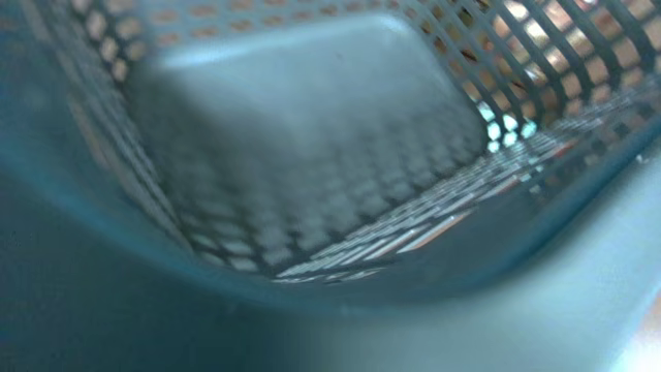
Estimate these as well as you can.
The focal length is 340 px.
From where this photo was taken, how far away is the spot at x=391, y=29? Looks like 0.440 m.
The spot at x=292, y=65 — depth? Maybe 0.365 m.
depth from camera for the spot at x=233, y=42 Maybe 0.349 m.
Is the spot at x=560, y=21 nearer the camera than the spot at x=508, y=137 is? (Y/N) Y
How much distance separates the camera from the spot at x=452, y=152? Depth: 0.394 m.
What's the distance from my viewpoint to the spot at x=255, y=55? 0.354 m.
